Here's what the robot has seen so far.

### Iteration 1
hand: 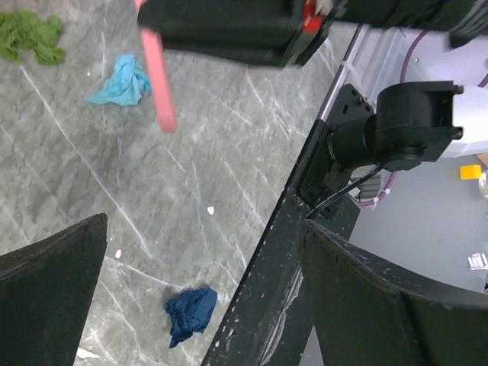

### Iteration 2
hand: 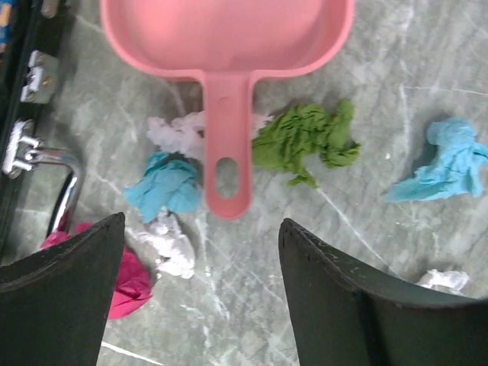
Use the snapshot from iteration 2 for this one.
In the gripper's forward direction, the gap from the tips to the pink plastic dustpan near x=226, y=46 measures 11.7 centimeters.
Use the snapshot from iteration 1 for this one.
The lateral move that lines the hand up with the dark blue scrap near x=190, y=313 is 1.8 centimeters left.
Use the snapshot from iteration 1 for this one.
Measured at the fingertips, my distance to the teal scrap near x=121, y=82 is 20.6 centimeters.
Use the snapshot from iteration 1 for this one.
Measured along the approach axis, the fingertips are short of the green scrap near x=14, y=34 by 18.6 centimeters.
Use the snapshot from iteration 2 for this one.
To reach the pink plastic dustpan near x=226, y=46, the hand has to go right.
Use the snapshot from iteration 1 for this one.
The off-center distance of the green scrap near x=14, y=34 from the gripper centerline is 16.2 centimeters left.
